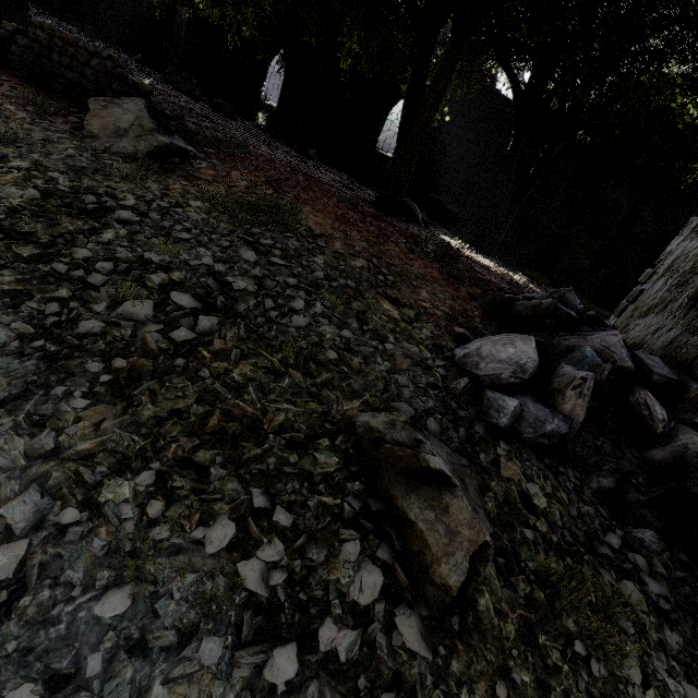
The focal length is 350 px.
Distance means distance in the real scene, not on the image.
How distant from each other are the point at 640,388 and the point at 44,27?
10.3 metres

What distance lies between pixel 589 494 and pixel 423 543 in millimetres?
2161

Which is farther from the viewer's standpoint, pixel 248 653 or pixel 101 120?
pixel 101 120

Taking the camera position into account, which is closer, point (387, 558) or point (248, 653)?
point (248, 653)

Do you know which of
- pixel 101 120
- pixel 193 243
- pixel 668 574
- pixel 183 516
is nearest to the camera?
pixel 183 516

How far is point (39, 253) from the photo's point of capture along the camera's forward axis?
3.09 metres

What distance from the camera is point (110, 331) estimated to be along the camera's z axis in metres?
2.74

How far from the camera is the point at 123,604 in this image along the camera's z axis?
5.19 feet

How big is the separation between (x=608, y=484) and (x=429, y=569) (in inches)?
96.1

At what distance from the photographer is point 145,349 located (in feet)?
8.91

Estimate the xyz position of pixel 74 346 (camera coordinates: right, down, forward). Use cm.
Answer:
(-200, -2, 254)

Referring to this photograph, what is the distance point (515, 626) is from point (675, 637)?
136cm

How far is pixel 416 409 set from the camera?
3.31 m

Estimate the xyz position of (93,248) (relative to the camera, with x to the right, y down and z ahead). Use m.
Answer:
(-2.48, -0.98, 3.39)

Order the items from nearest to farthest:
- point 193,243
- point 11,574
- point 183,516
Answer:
point 11,574
point 183,516
point 193,243

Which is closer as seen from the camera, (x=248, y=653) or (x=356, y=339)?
(x=248, y=653)

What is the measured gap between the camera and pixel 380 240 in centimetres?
595

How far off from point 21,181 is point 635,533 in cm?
704

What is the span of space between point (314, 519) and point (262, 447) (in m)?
0.61

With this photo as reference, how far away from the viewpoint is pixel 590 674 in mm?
2137

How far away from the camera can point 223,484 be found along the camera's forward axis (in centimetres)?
219

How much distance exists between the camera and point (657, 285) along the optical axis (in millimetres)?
7180

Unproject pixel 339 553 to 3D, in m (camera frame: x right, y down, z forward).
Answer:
(-0.06, 1.25, 2.14)
